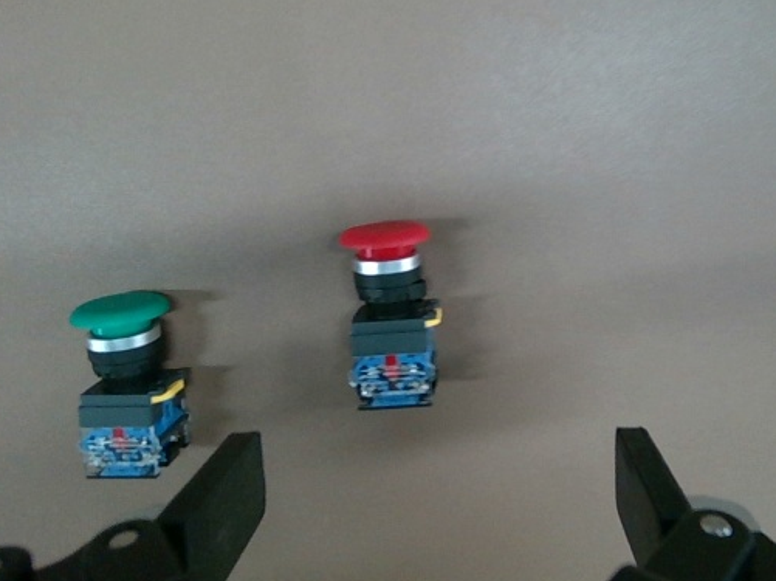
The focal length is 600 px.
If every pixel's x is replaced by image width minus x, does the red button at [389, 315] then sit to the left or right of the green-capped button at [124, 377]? left
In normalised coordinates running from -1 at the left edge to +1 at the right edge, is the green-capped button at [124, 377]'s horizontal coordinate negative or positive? negative
